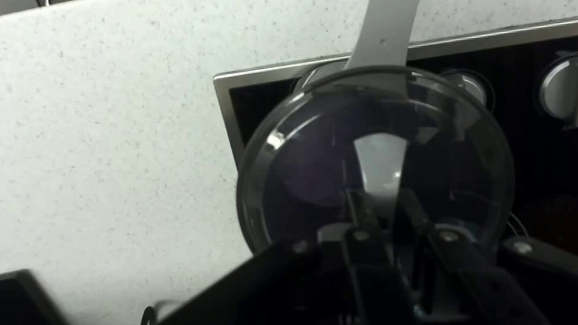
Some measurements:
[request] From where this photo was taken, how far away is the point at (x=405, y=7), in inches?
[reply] Its depth is about 8.3 inches.
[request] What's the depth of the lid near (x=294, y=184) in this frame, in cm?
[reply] Roughly 18.0 centimetres.
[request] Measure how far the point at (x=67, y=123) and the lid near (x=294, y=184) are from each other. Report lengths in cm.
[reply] 25.4 centimetres
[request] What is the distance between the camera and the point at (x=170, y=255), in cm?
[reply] 40.5 centimetres from the camera.
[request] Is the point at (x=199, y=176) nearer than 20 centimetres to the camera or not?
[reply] no
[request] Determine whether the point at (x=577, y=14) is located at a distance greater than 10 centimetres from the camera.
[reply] yes
